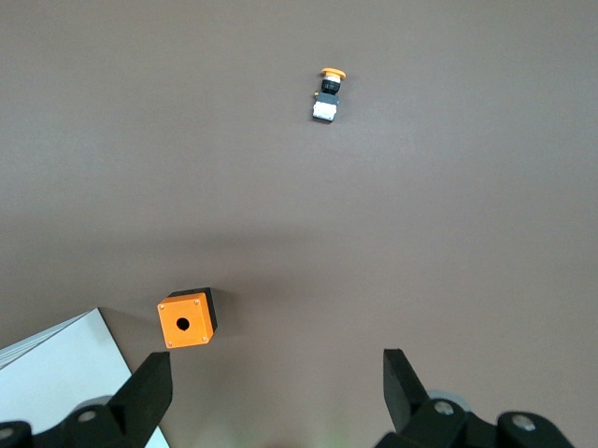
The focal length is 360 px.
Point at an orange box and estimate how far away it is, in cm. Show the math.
Pixel: (188, 316)
Edges: (161, 323), (214, 312)
Size in the image = √((214 − 161)² + (323 − 312)²) = 54 px
True size ≈ 8.7 cm
Depth = focal length × true size ÷ size in the image = 360 × 8.7 ÷ 54 = 58.0 cm
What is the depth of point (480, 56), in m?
0.576
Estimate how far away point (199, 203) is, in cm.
62.5
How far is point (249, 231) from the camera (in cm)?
62.9
